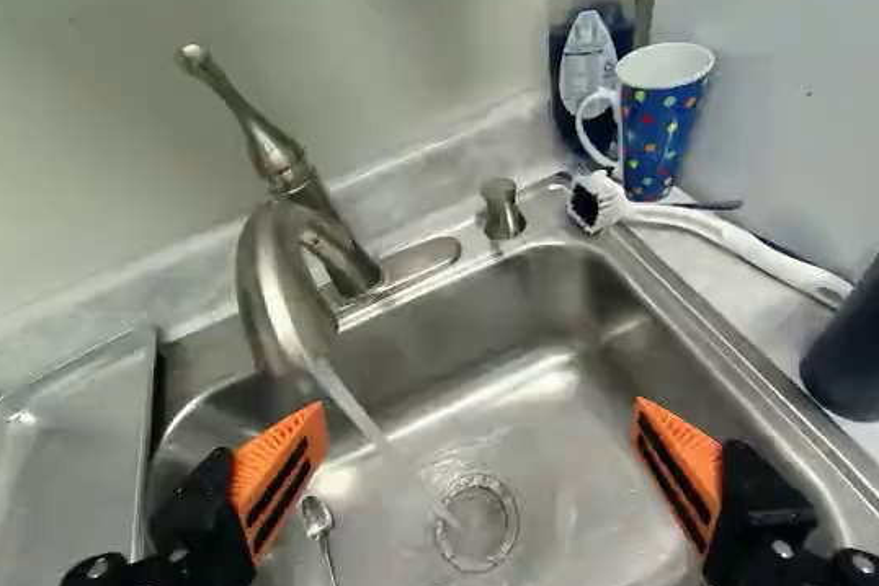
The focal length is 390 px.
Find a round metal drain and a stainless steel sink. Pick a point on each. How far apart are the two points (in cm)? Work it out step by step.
Round metal drain: pixel (477, 524), depth ≈ 50.7 cm
Stainless steel sink: pixel (608, 403), depth ≈ 53.7 cm
Difference across the image ≈ 23.5 cm
Depth difference = 53.7 - 50.7 = 3.0 cm
Total distance = √(difference across the image² + depth difference²) = √(23.5² + 3.0²) = 23.7 cm
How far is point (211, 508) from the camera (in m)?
0.112
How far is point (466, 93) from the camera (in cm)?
47.4
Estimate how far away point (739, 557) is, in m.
0.109
